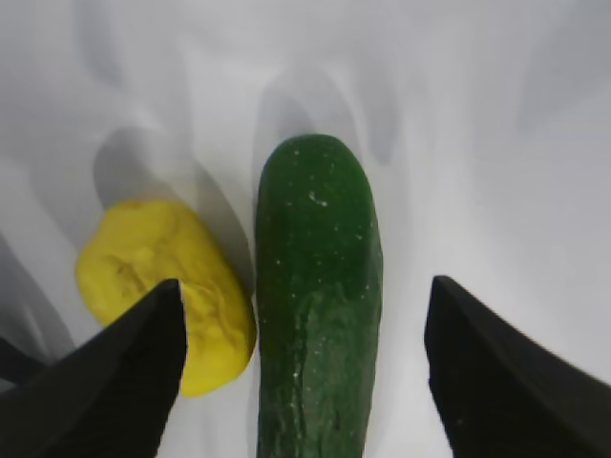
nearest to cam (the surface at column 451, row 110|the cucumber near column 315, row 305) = The cucumber near column 315, row 305.
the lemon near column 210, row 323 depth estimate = 14.6 cm.
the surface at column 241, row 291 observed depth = 15.9 cm.
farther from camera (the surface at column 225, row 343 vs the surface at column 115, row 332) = The surface at column 225, row 343.
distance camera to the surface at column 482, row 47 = 15.4 cm.
